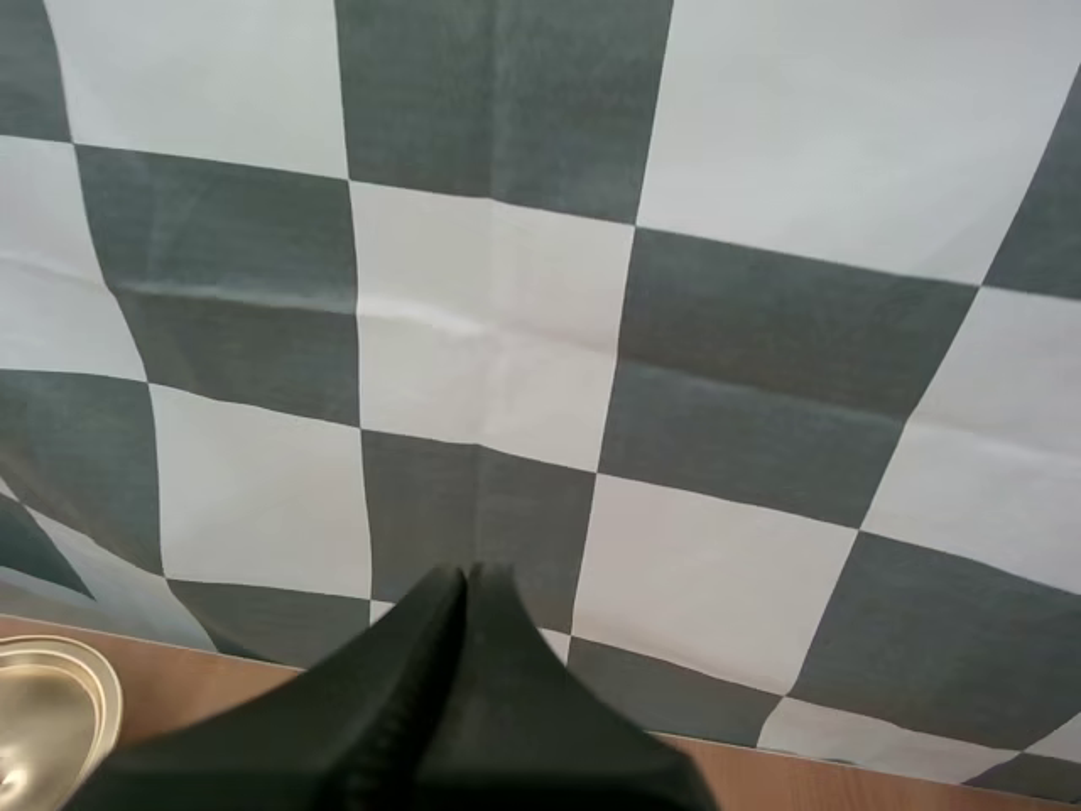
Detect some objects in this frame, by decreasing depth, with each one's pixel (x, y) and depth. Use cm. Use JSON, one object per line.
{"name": "gold metal bowl", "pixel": [61, 707], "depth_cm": 43.7}
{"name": "black and white checkered cloth", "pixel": [747, 333], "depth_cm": 33.8}

